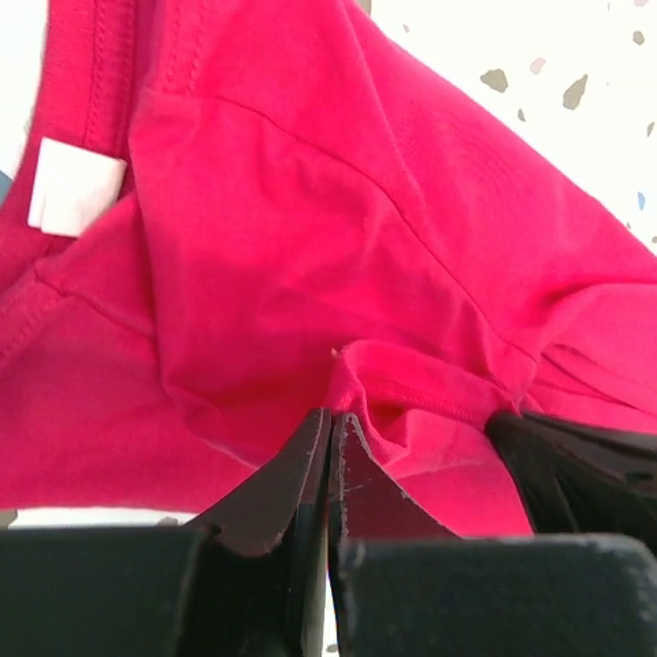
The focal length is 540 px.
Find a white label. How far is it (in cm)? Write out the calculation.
Location: (77, 184)
Endpoints: (63, 236), (84, 151)
Size in the image = √((84 - 63)² + (236 - 151)²) = 88 px
Physical size ≈ 2.7 cm
Distance from the camera = focal length × physical size / size in the image = 540 × 2.7 / 88 = 16.6 cm
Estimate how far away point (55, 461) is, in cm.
17.6
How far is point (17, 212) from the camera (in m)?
0.162
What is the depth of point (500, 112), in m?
0.258
